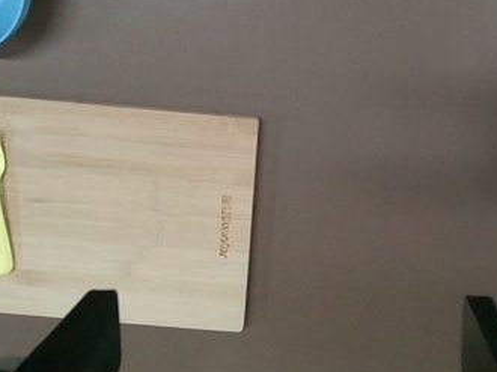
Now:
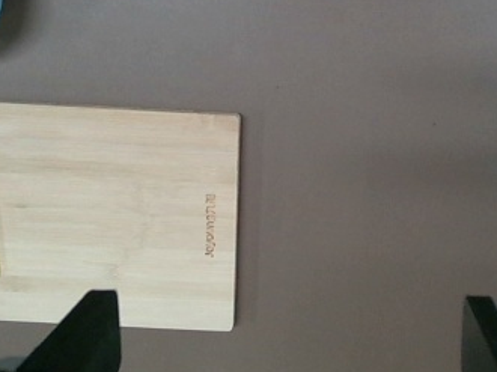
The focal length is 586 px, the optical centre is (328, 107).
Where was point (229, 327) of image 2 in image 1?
[239, 328]
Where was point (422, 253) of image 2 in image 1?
[432, 261]
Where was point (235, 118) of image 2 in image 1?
[254, 121]
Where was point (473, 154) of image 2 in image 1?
[486, 165]
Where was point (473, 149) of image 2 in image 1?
[486, 160]
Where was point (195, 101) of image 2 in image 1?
[215, 103]
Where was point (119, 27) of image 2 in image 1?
[144, 29]
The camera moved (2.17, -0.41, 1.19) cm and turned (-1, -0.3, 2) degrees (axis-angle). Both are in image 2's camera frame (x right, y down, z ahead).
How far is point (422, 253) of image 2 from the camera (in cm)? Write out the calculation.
In image 1: (432, 261)
Lens distortion: small
With the camera's turn undone = (432, 261) rotated by (1, 0.3, -2) degrees = (440, 247)
Parallax in x = 440 - 422 = 18 px
Pixels from centre = 440 - 328 = 112 px
Depth = (focal length * move right - pixels from centre * move ahead) / parallax = (586 * 2.17 - 112 * 1.19) / 18 = (1271.62 - 133.28) / 18 = 1138.34 / 18 = 63.2 cm
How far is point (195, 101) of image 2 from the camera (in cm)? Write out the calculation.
In image 1: (215, 103)
Lens distortion: small
With the camera's turn undone = (215, 103) rotated by (1, 0.3, -2) degrees = (218, 97)
Parallax in x = 218 - 195 = 23 px
Pixels from centre = 218 - 328 = -110 px
Depth = (focal length * move right - pixels from centre * move ahead) / parallax = (586 * 2.17 - (-110) * 1.19) / 23 = (1271.62 - (-130.9)) / 23 = 1402.52 / 23 = 61.0 cm
